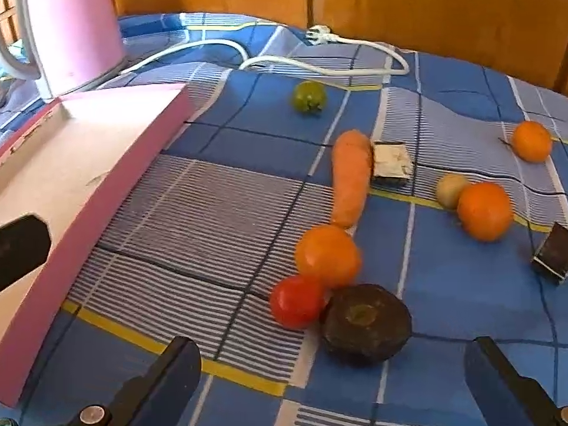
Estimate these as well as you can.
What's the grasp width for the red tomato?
About 26 mm across.
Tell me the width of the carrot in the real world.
I'd estimate 25 mm.
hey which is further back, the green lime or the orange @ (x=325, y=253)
Looks like the green lime.
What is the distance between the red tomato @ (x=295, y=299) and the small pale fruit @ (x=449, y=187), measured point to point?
Somewhere around 140 mm.
